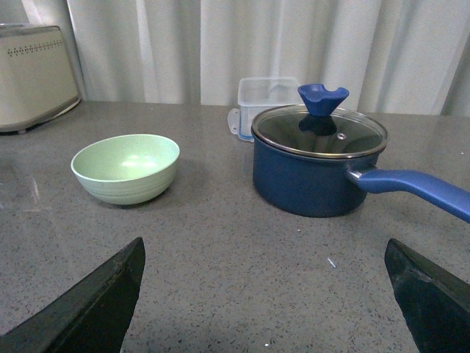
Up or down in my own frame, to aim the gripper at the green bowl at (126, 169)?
down
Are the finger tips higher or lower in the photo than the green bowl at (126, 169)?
lower
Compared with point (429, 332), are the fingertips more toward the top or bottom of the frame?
top
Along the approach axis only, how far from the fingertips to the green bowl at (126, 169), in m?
0.307 m
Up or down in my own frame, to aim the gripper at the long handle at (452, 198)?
down
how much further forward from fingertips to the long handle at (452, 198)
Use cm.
11.6 cm
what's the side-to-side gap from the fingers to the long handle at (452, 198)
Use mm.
right 164 mm
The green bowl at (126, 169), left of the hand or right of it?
left
